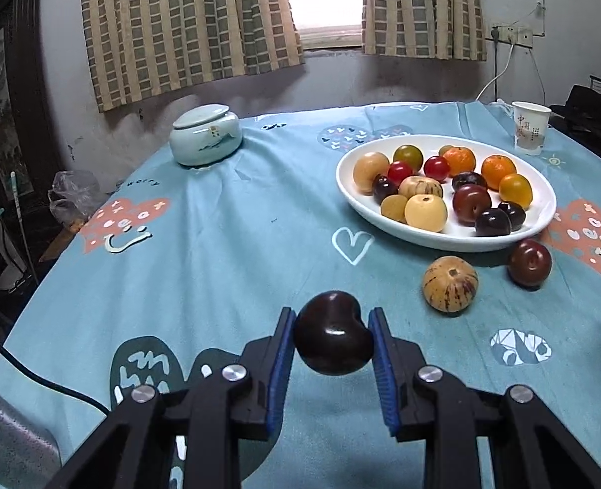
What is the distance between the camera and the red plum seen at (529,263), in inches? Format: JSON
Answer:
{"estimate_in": 7.5}
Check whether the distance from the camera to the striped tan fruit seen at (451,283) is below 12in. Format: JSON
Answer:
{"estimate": true}
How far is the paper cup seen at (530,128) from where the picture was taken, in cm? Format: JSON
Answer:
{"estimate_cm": 36.7}
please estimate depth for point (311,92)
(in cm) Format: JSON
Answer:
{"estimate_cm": 105.6}
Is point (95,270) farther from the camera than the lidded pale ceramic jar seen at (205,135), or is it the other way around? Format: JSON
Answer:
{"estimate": "lidded pale ceramic jar seen at (205,135)"}
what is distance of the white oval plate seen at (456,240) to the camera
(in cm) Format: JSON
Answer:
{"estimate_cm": 21.6}
